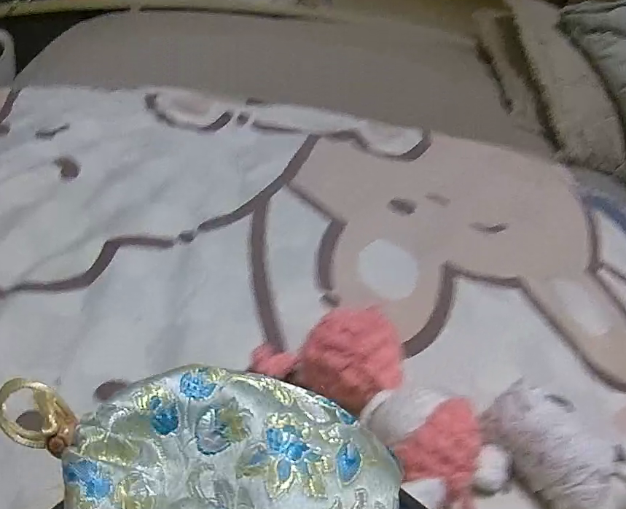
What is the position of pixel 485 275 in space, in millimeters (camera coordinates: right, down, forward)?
(133, 12, 408)

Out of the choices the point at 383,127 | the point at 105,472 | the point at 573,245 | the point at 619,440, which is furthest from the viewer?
the point at 383,127

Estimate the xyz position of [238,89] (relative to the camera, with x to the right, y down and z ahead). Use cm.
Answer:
(-8.5, -20.5, 64.8)

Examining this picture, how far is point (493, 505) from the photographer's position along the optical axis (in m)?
0.243

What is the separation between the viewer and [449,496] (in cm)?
21.4

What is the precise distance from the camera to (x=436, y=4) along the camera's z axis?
1.223 metres

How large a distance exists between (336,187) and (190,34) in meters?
0.520

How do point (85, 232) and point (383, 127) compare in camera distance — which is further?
point (383, 127)

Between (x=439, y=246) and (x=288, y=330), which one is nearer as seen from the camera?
(x=288, y=330)

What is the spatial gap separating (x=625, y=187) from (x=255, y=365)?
2.384 ft

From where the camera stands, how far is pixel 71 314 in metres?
0.283

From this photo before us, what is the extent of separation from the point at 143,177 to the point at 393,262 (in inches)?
8.08

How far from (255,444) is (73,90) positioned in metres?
0.521

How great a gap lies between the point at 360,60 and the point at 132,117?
0.471m

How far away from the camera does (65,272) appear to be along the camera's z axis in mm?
310

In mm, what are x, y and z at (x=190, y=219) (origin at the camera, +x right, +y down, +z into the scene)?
(-86, -27, 385)

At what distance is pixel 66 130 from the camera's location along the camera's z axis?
17.99 inches

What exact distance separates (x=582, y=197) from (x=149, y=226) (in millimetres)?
453

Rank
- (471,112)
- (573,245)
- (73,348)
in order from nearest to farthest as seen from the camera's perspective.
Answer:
(73,348) < (573,245) < (471,112)

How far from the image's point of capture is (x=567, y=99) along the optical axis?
77.1cm

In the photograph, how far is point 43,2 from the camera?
929 mm

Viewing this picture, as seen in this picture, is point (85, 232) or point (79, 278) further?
point (85, 232)

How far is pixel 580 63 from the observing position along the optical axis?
0.788 meters
